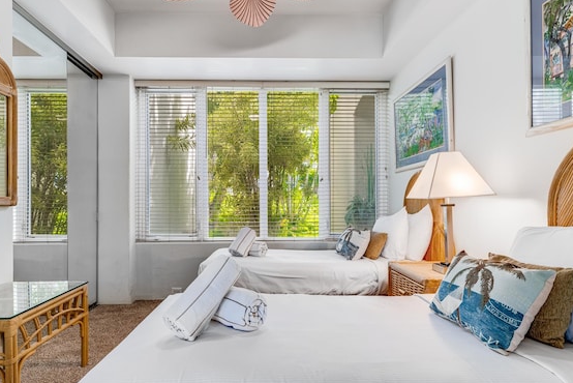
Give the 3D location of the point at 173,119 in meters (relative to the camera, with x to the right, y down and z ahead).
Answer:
(-1.32, -0.83, 4.59)

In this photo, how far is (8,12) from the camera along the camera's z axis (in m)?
2.47

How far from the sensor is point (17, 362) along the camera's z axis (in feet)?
5.65

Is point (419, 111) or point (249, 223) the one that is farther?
point (249, 223)

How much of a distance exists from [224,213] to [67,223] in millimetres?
1648

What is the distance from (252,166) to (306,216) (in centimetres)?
86

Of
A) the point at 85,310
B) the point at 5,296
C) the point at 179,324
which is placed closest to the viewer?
the point at 179,324

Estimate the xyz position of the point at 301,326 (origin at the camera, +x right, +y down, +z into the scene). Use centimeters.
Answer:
(6, 57, 170)

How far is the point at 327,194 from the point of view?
15.4 ft

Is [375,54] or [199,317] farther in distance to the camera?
[375,54]

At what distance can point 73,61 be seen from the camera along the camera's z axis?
3.65m

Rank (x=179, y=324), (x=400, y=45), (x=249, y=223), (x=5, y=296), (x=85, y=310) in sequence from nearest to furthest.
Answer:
1. (x=179, y=324)
2. (x=5, y=296)
3. (x=85, y=310)
4. (x=400, y=45)
5. (x=249, y=223)

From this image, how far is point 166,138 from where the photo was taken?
458 cm

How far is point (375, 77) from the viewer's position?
14.9 ft

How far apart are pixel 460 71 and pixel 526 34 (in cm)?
78

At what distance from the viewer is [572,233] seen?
1664mm

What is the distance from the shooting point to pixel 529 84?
2192mm

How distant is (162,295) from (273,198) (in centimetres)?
165

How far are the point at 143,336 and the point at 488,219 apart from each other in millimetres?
2179

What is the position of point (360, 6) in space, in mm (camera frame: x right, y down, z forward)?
(672, -1685, 3672)

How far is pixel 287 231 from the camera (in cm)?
468

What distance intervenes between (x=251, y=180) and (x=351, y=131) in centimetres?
130

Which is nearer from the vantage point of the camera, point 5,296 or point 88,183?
point 5,296
